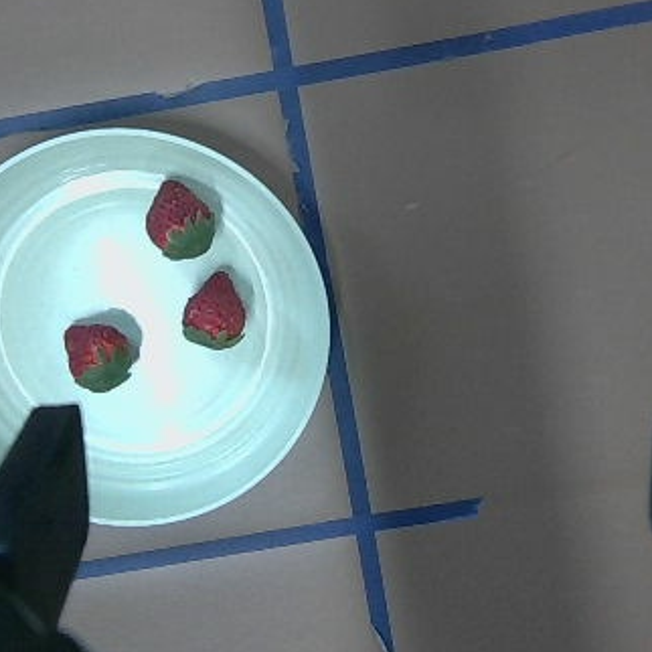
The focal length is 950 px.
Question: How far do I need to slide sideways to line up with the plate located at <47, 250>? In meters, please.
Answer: 0.143 to the left

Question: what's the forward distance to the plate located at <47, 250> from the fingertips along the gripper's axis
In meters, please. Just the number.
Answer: 0.301

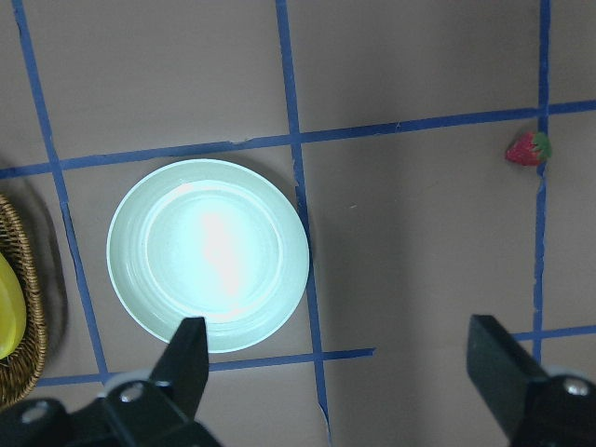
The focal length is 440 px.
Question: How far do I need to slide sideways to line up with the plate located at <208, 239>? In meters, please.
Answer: 0.116 to the left

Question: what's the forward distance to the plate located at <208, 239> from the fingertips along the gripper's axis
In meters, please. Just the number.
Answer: 0.277

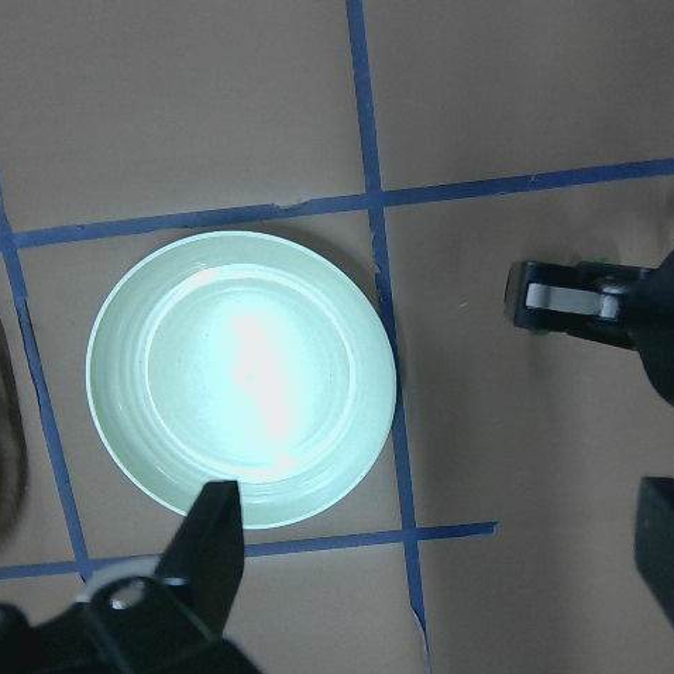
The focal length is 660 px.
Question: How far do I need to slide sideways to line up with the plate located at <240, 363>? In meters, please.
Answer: 0.117 to the left

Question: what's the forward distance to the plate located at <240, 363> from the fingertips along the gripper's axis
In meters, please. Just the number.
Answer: 0.273

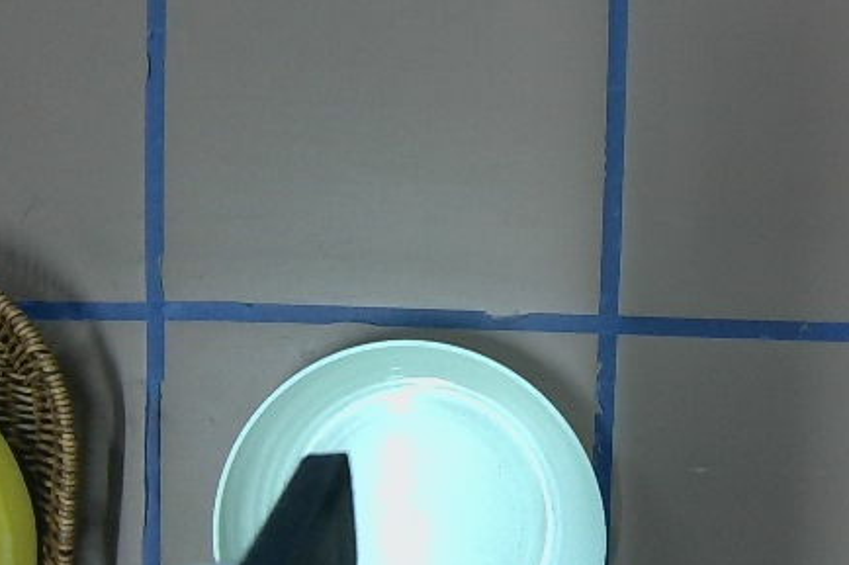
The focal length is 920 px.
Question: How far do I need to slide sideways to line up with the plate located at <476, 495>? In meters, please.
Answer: 0.061 to the left

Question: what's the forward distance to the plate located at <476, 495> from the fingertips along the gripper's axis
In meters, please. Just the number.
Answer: 0.288

